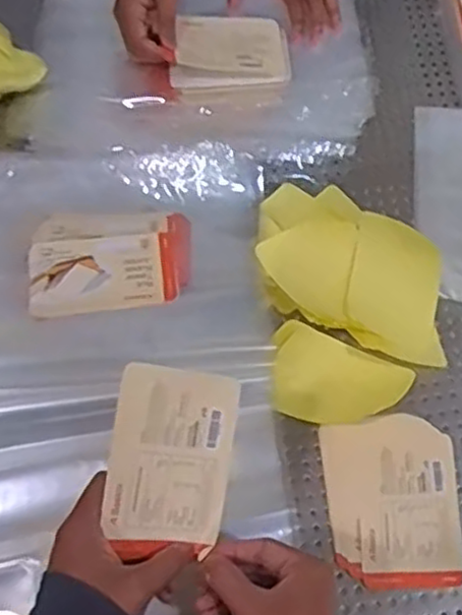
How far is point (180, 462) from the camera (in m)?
0.490
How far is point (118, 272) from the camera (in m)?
0.667
